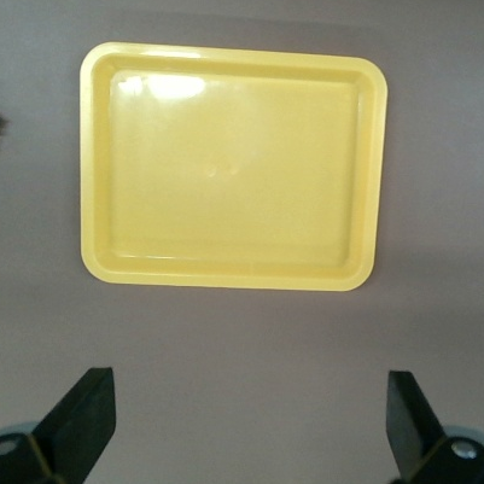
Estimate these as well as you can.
<question>Compute the up-down displacement of the yellow tray at x=231, y=163 from the gripper's pointing axis in the gripper's frame.
(A) down 7.0 cm (B) up 7.0 cm</question>
<answer>(B) up 7.0 cm</answer>
<question>In this wrist-cam shot, is the yellow tray at x=231, y=163 right of the fingers?
(A) Yes (B) No</question>
<answer>(B) No</answer>
<question>how far is the yellow tray at x=231, y=163 in front of gripper along the direction its pointing
(A) 39.2 cm (B) 18.4 cm</question>
<answer>(A) 39.2 cm</answer>
